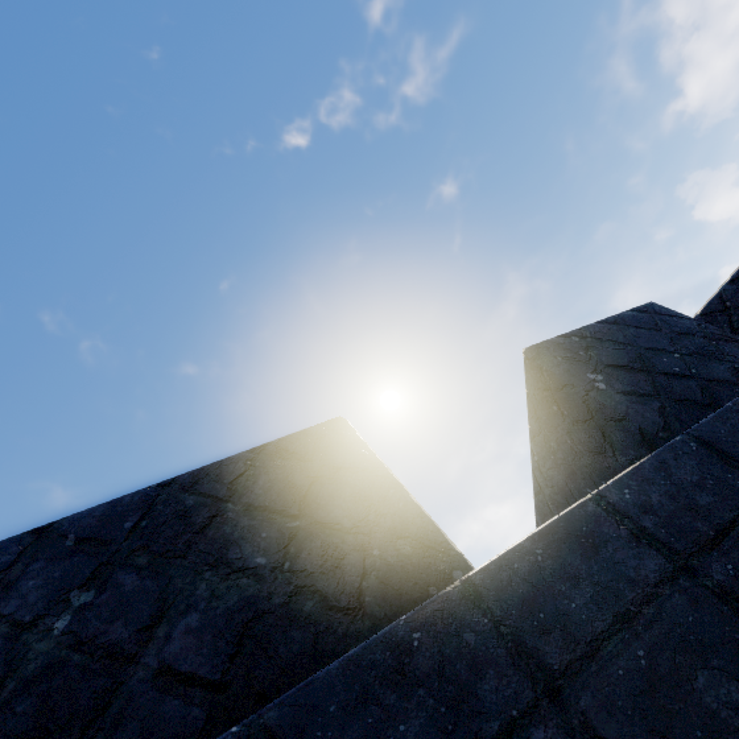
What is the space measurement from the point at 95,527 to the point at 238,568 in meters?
0.53

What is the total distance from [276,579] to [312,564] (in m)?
0.12

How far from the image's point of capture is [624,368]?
233 centimetres

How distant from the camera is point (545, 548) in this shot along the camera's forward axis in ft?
3.57

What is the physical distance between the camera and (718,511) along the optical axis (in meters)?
1.21

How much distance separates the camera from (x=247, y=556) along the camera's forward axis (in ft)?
4.36

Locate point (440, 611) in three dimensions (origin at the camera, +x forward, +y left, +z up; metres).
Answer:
(0.94, -0.16, -0.56)

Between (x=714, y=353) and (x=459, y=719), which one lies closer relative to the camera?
(x=459, y=719)

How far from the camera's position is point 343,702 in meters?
0.79

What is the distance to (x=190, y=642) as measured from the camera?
1117 millimetres

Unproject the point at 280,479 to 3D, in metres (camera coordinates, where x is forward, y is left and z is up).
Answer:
(1.59, 0.34, -0.43)

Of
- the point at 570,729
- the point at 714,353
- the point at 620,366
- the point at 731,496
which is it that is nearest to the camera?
the point at 570,729

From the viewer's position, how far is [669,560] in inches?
42.4

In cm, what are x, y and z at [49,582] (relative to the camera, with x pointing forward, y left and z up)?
(123, 96, -64)

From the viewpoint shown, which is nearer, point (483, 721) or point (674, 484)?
point (483, 721)

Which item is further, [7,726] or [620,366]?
[620,366]

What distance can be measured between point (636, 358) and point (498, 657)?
2.11m

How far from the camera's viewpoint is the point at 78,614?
1.16m

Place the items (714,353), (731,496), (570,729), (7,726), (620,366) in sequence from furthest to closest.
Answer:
(714,353)
(620,366)
(731,496)
(7,726)
(570,729)

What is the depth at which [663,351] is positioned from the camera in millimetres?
2499

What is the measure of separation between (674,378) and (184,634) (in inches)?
99.4

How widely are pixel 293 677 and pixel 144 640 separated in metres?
0.42

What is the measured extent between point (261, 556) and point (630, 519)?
1105 millimetres
